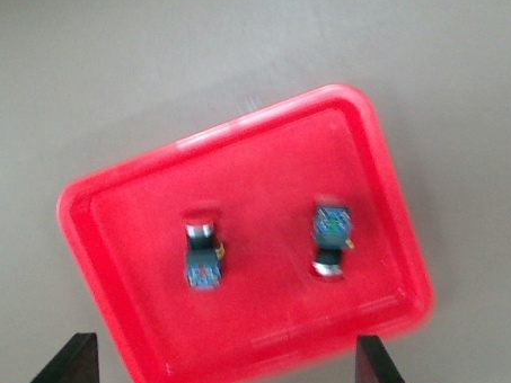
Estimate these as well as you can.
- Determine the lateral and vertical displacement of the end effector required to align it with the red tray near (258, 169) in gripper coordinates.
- Move 0.5 inches right and 1.9 inches up.
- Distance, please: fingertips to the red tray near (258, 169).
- 11.6 inches, roughly.
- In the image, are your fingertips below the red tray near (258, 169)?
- Yes.
